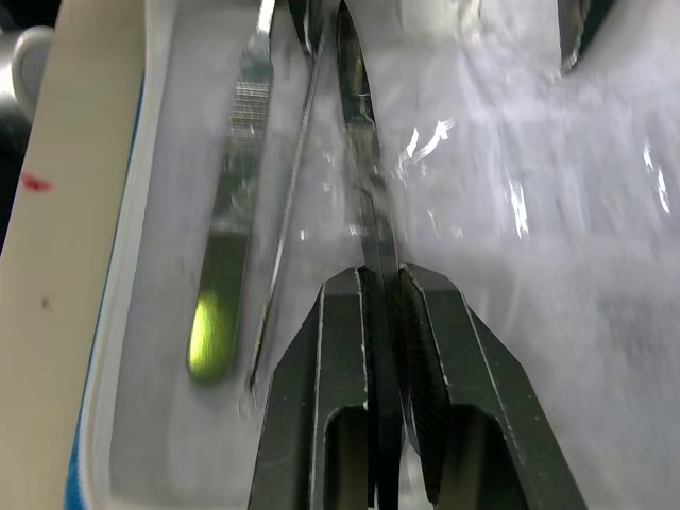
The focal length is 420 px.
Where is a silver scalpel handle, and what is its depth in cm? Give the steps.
Position in the image: (210, 350)
Edges: (216, 199), (254, 206)
Apparent span = sqrt((254 - 216)^2 + (206 - 199)^2) = 39 px
Actual span ≈ 1.0 cm
Distance from the camera = focal length * actual span / apparent span = 420 * 1.0 / 39 = 10.8 cm
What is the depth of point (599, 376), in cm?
9.8
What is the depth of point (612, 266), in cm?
10.6
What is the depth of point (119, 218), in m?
0.114
